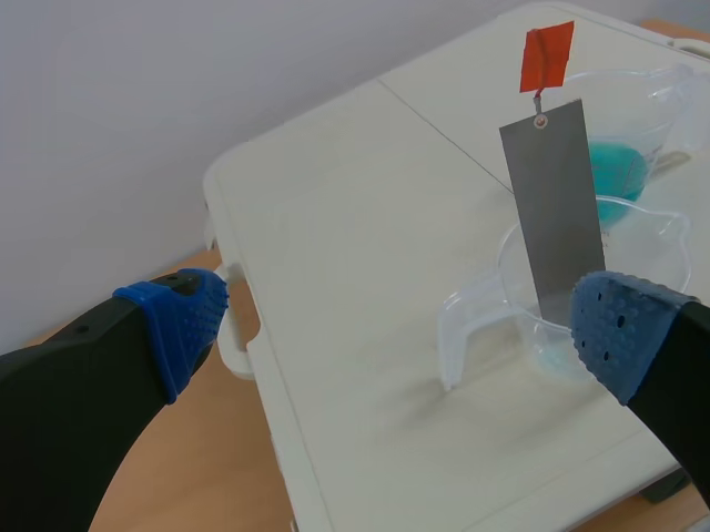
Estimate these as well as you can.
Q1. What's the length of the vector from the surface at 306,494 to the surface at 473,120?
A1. 40.1 cm

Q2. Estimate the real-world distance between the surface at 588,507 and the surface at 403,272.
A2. 20.5 cm

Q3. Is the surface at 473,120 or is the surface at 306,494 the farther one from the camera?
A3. the surface at 473,120

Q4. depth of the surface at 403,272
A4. 36.8 cm

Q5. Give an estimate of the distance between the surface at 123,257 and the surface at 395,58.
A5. 60.4 cm

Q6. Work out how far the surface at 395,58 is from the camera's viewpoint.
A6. 76.1 cm

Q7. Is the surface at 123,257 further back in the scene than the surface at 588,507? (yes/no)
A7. yes

